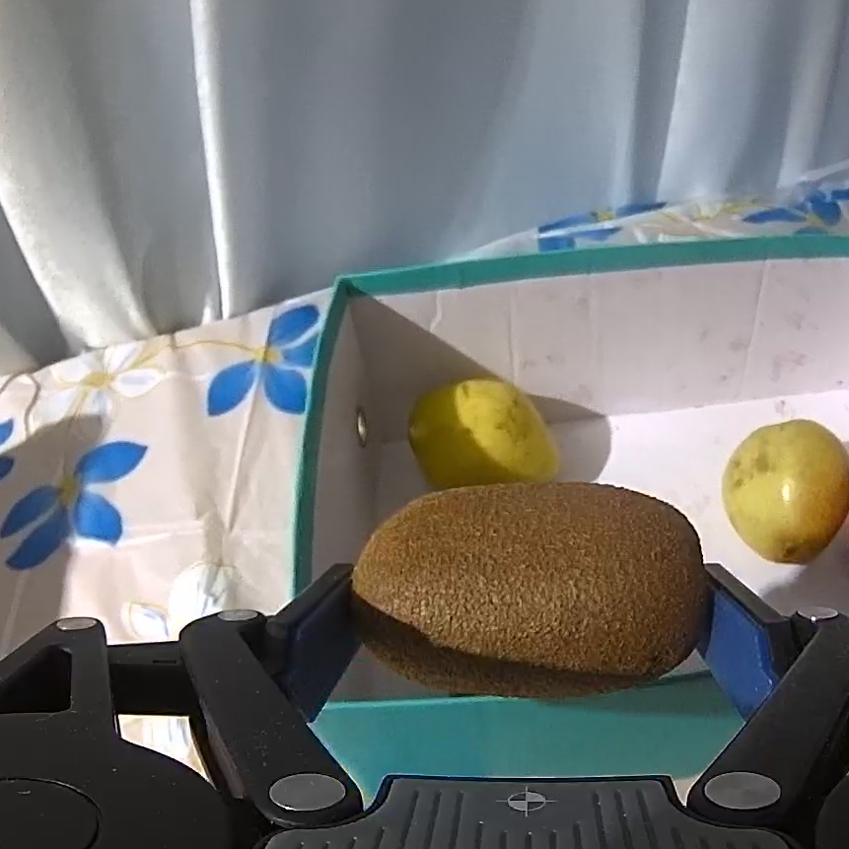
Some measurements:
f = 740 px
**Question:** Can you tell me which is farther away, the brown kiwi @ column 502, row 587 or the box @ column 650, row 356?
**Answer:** the box

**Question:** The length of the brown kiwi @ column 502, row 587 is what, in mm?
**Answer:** around 62 mm

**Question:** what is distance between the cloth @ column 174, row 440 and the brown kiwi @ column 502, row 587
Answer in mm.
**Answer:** around 352 mm

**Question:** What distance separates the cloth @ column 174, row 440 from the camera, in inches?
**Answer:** around 16.0 in

